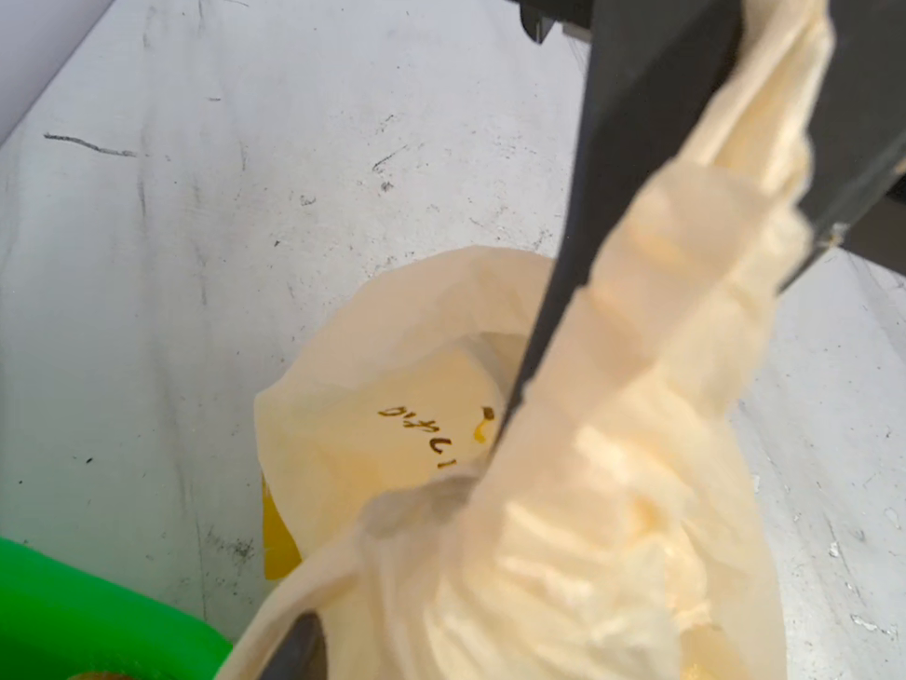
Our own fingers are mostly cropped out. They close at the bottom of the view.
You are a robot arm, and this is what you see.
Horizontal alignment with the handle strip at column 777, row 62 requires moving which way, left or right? Right
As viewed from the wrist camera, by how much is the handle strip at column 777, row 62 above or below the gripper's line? 7.9 cm up
